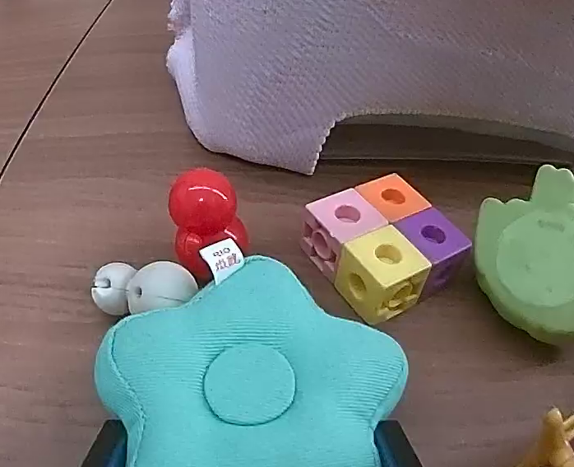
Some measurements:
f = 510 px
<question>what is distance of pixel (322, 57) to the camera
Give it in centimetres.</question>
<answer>About 15.8 cm</answer>
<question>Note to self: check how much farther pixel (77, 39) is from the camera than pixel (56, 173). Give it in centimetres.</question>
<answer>About 10.5 cm</answer>
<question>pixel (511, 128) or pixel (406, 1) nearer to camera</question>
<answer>Pixel (406, 1)</answer>
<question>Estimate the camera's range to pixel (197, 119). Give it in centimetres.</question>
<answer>About 19.4 cm</answer>
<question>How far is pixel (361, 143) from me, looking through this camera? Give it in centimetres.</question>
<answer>About 19.6 cm</answer>
